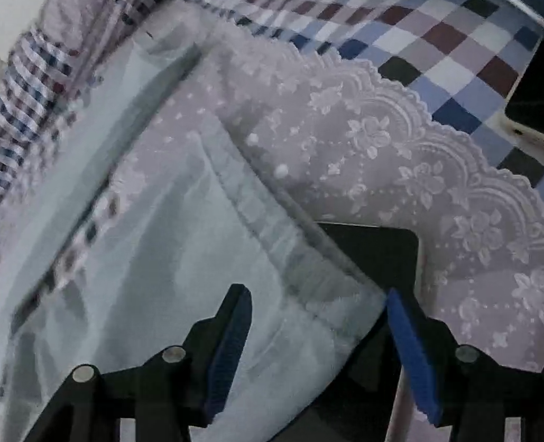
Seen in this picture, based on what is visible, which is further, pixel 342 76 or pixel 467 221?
pixel 342 76

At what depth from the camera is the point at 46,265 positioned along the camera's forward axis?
1.182ft

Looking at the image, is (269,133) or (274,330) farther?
(269,133)

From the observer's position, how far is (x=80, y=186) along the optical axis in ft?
1.26

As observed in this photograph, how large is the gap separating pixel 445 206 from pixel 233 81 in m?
0.24

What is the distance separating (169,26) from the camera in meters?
0.52

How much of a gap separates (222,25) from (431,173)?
382 mm

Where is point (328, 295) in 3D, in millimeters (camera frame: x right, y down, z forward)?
(26, 35, 147)

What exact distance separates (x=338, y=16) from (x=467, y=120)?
18.1cm

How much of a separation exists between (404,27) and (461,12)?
0.05m

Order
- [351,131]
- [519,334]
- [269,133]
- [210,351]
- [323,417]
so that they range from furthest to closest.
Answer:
[269,133] > [351,131] > [323,417] > [519,334] > [210,351]

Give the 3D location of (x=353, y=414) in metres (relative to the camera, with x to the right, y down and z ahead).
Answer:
(0.033, 0.088, 0.122)

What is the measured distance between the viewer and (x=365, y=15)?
0.23 m

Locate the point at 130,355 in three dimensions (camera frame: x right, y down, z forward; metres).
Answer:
(-0.105, 0.096, 0.203)

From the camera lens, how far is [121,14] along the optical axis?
1.989ft

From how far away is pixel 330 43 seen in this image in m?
0.24

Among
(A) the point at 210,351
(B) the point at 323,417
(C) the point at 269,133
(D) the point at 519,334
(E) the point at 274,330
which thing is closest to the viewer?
(A) the point at 210,351

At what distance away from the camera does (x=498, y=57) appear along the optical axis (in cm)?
14.9

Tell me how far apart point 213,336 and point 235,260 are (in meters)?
0.10

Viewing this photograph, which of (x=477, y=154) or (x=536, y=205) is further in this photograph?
(x=477, y=154)

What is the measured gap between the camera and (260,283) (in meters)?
0.17

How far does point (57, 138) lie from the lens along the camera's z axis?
564 millimetres

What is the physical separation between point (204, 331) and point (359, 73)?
18.7cm
